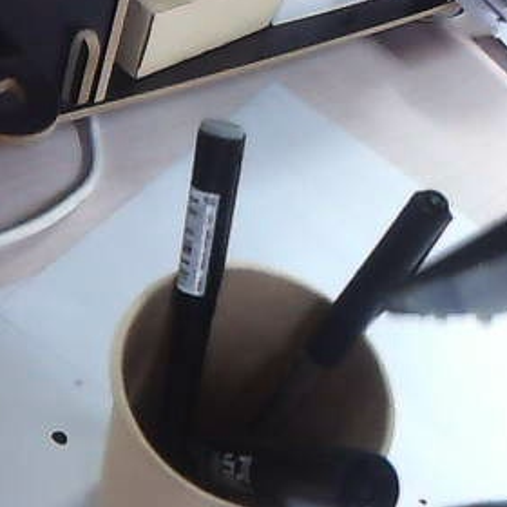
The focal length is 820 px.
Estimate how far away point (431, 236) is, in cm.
20.3
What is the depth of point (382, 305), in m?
0.215
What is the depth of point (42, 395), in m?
0.284
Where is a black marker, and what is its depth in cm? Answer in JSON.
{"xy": [218, 140], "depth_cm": 19.4}
